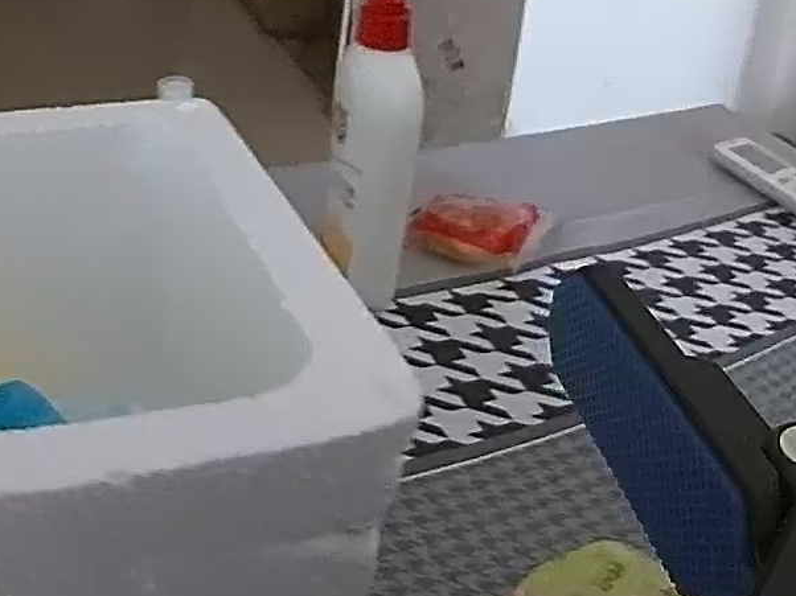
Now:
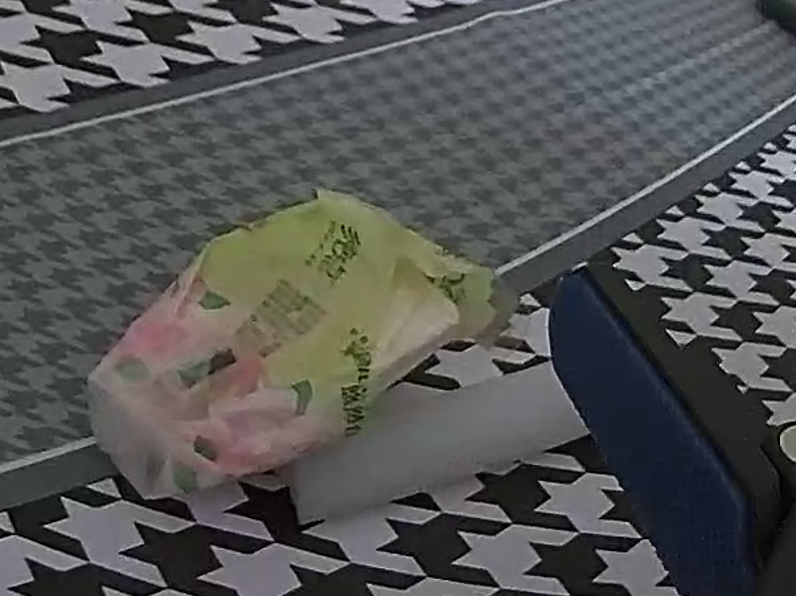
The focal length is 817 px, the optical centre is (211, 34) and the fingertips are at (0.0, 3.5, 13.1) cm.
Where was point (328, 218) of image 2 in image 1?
[605, 557]
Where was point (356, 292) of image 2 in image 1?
out of view
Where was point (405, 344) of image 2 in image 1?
out of view
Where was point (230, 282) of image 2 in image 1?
[543, 593]
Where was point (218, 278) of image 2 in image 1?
[536, 591]
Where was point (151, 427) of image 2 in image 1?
out of view
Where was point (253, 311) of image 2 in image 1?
out of view
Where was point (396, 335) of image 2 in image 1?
out of view
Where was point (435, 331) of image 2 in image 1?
out of view
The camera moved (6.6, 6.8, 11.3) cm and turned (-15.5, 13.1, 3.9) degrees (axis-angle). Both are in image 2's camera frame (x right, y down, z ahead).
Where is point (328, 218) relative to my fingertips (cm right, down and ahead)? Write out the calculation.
In image 1: (605, 557)
Lens distortion: too large to triangulate
Depth by eye: about 17.8 cm
Right of the camera = (x - centre x) * depth / focal length = (328 - 211) * 17.8 / 817 = 2.5 cm
Down from the camera = (y - centre y) * depth / focal length = (218 - 34) * 17.8 / 817 = 4.0 cm
Offset = (right, down, depth) - fingertips = (2.5, 4.0, 17.8) - (0.0, 3.5, 13.1) = (2.5, 0.5, 4.7) cm
Would closing now pinch that exact spot? no
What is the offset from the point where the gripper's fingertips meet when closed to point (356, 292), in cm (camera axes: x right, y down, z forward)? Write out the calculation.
In image 1: out of view, so can't triangulate
Depth by eye: about 16.8 cm
Right of the camera: about 3.1 cm
Down from the camera: about 5.6 cm
Offset = (right, down, depth) - fingertips = (3.1, 5.6, 16.8) - (0.0, 3.5, 13.1) = (3.1, 2.1, 3.7) cm
Would closing now pinch that exact spot? no
